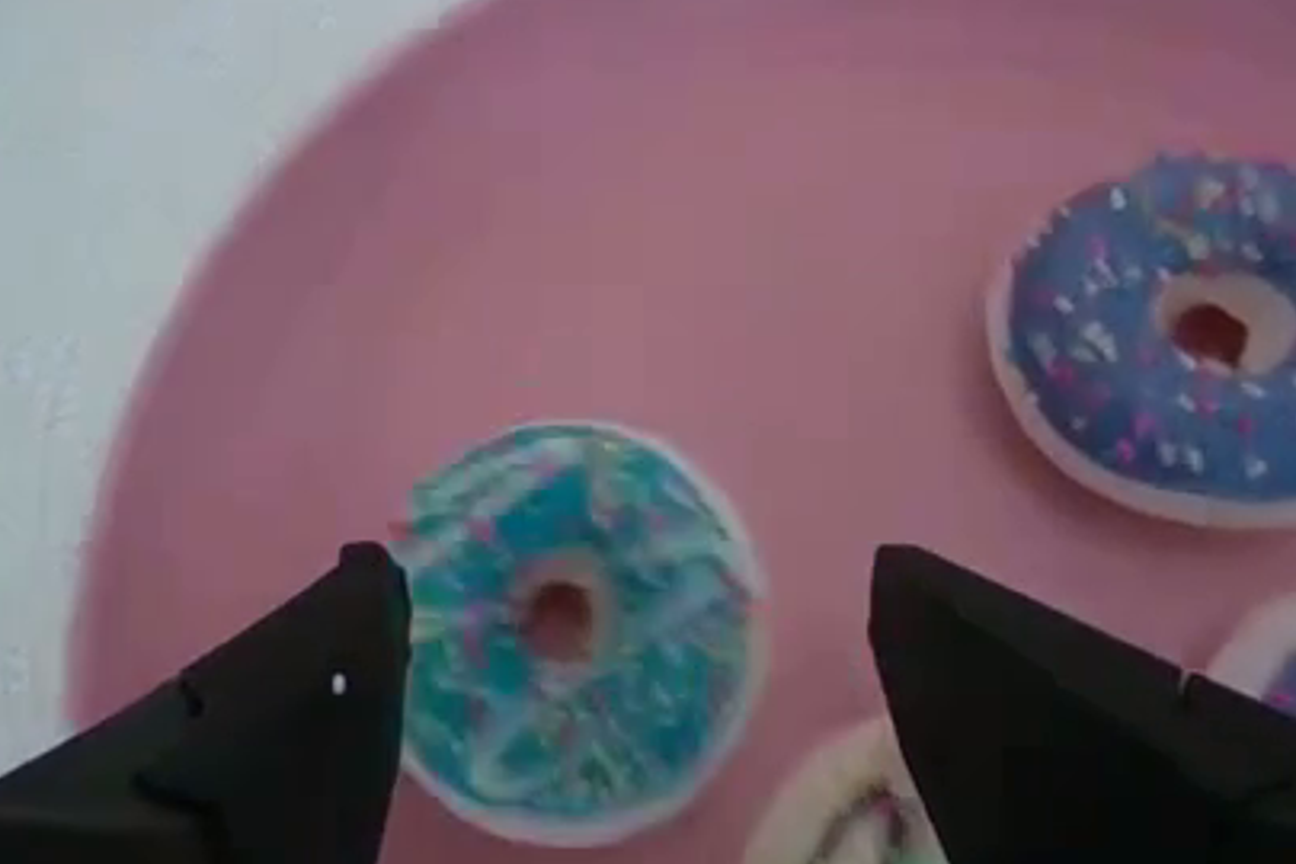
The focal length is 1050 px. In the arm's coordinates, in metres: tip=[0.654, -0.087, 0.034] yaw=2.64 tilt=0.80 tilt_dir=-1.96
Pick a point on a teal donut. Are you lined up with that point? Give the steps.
Teal donut: at (564, 619)
Going straight down, the gripper lands at: (646, 602)
Error right in the image ≈ -0.008 m
Error up in the image ≈ -0.001 m
Image right, in the arm's axes = (cos(yaw), sin(yaw)) = (cos(2.64), sin(2.64)) = (-0.877, 0.481)
Image up, in the arm's axes = (-sin(yaw), cos(yaw)) = (-0.481, -0.877)
Move = error right × image right + error up × image up = -0.008 × (-0.877, 0.481) + (-0.001) × (-0.481, -0.877) = (0.007, -0.003) m
New position = tip + move = (0.654, -0.087) + (0.007, -0.003) = (0.661, -0.090) m
Length of the move = √(0.007² + (-0.003)²) = 0.008 m
Lined up (within 0.02 m)? 0.008 < 0.02, so yes
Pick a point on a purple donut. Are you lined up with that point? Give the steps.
Purple donut: at (1220, 340)
Going straight down, the gripper lands at: (646, 602)
Error right in the image ≈ 0.068 m
Error up in the image ≈ 0.029 m
Image right, in the arm's axes = (cos(yaw), sin(yaw)) = (cos(2.64), sin(2.64)) = (-0.877, 0.481)
Image up, in the arm's axes = (-sin(yaw), cos(yaw)) = (-0.481, -0.877)
Move = error right × image right + error up × image up = 0.068 × (-0.877, 0.481) + 0.029 × (-0.481, -0.877) = (-0.074, 0.007) m
New position = tip + move = (0.654, -0.087) + (-0.074, 0.007) = (0.580, -0.080) m
Length of the move = √((-0.074)² + 0.007²) = 0.074 m
Lined up (within 0.02 m)? 0.074 ≥ 0.02, so no
